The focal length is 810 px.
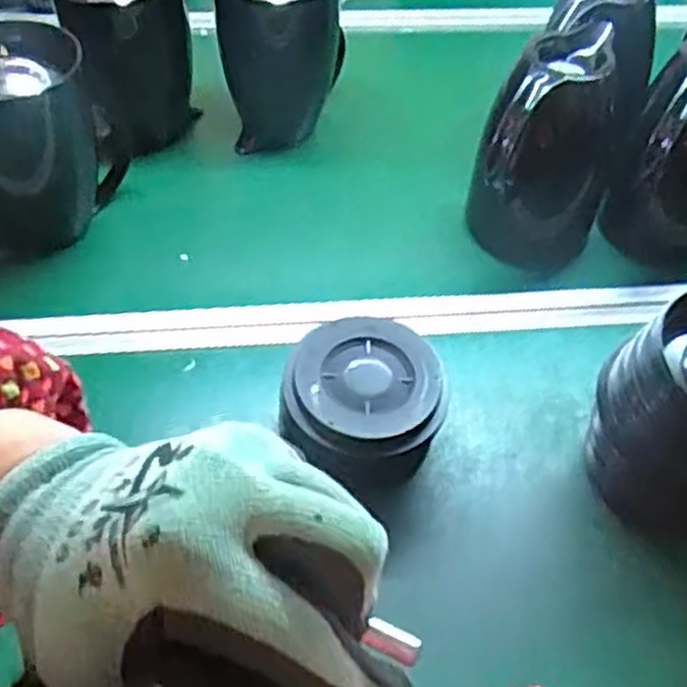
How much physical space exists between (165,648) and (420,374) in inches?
15.85

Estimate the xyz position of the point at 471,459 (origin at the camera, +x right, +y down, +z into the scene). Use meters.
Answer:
(0.104, 0.094, 0.658)

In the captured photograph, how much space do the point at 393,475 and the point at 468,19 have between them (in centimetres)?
72.9

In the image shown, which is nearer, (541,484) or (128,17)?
(541,484)

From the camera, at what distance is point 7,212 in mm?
798

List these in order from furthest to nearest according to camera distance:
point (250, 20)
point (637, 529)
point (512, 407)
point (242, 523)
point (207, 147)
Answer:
1. point (207, 147)
2. point (250, 20)
3. point (512, 407)
4. point (637, 529)
5. point (242, 523)

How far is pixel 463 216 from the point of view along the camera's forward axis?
87.1 centimetres

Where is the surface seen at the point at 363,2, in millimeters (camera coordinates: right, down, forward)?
(28, -471, 1099)

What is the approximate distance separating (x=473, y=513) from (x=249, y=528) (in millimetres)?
434

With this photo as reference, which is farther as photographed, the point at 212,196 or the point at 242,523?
the point at 212,196

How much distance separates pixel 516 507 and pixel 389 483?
0.101m

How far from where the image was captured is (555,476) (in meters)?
0.654

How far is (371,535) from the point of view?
22.9 cm

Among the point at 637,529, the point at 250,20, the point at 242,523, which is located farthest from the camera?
the point at 250,20

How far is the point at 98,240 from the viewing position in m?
0.840

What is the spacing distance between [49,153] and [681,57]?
0.582 meters

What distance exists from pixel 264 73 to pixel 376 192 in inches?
6.90

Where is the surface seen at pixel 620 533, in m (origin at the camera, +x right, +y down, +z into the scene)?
(0.213, 0.146, 0.623)

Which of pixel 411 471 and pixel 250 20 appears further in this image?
pixel 250 20

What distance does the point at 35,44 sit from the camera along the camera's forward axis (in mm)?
718

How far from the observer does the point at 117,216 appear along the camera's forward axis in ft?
2.771

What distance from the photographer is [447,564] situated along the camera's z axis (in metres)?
0.602

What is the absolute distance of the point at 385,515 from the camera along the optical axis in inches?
24.39
